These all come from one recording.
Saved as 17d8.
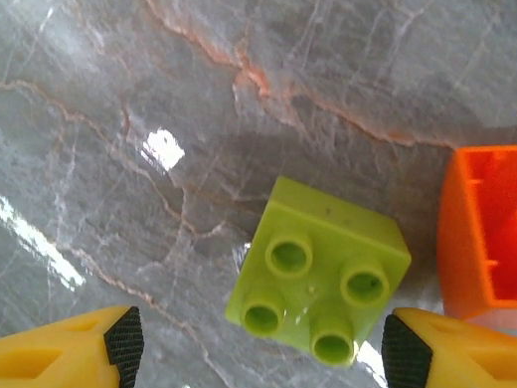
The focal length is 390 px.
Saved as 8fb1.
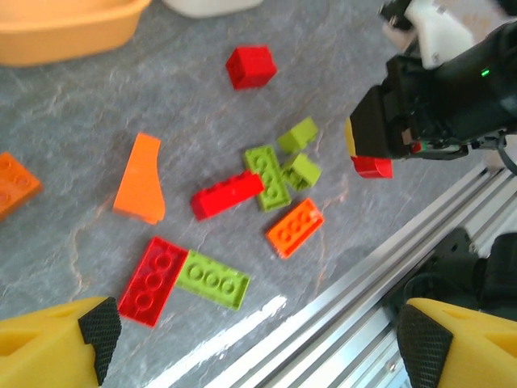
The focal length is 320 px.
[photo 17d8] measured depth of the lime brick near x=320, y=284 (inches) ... 3.3
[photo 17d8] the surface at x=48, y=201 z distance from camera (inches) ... 4.4
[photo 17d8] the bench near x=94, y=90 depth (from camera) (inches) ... 3.9
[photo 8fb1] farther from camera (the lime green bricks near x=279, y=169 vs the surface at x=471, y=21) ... surface at x=471, y=21
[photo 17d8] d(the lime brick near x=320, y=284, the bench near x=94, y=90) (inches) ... 2.9
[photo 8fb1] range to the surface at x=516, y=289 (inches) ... 11.6
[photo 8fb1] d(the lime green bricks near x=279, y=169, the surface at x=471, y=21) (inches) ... 18.5
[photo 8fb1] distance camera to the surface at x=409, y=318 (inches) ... 3.5
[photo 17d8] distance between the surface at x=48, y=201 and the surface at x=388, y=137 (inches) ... 3.7
